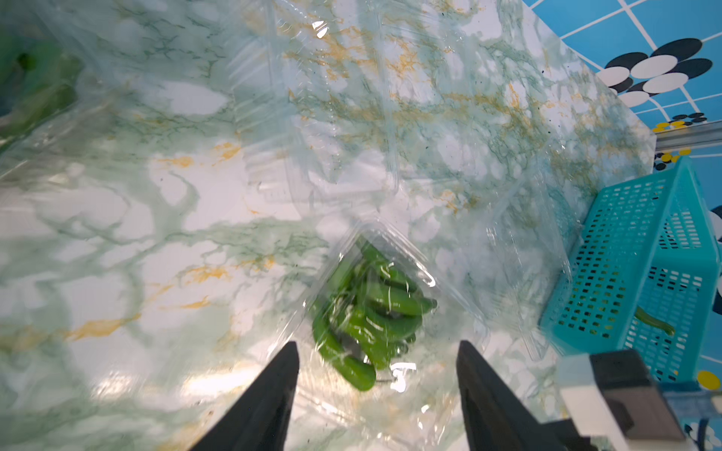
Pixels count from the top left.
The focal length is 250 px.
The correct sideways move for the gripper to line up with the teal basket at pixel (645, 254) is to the right.
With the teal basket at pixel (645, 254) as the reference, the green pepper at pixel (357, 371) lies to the left in the picture.
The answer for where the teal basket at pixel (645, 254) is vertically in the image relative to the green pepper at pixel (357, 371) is up.
